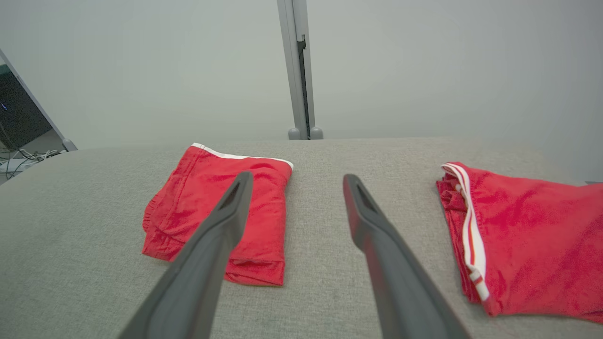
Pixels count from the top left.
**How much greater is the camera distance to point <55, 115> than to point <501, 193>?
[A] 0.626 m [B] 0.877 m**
A

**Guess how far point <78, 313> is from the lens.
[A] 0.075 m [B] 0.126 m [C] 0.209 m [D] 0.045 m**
C

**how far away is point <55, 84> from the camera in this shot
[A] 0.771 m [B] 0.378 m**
A

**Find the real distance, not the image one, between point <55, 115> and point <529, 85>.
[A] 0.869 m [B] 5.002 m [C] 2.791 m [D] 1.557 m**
D

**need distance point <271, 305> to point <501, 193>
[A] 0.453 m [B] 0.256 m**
B

